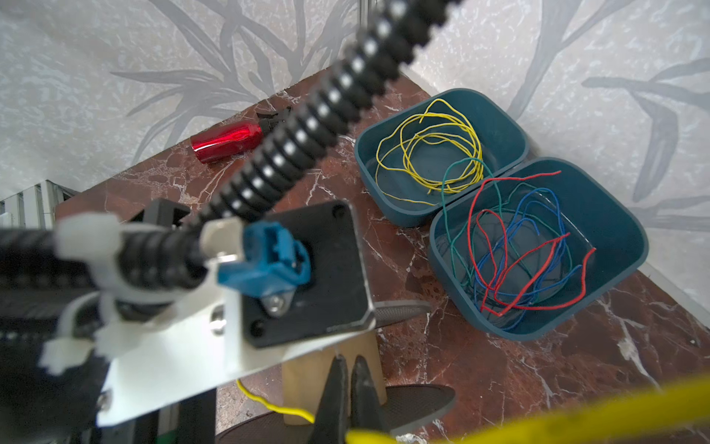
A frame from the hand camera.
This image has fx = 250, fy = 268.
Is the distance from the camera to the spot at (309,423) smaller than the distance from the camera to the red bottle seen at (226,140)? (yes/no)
yes
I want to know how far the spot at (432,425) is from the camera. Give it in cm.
28.9
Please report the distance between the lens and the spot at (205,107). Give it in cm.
53.8
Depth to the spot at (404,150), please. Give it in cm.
41.0
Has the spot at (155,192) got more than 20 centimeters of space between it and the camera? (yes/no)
yes
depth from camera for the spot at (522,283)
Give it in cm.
34.7
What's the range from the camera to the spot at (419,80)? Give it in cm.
55.2
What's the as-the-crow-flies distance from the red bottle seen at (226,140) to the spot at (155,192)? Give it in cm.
15.6
